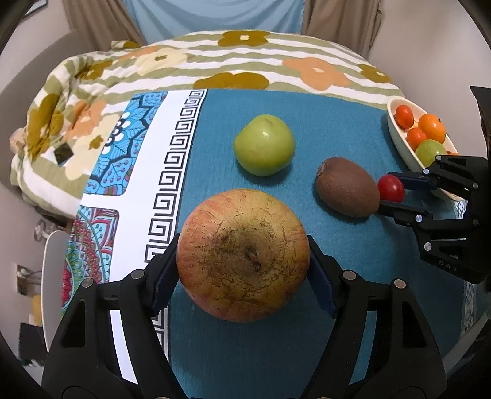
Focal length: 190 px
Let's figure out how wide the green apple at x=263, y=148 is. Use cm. 5.2 cm
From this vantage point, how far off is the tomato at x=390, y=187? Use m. 0.137 m
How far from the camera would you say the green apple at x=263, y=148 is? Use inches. 5.6 in
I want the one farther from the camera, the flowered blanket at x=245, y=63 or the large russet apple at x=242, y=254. The flowered blanket
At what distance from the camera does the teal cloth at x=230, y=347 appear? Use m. 0.105 m
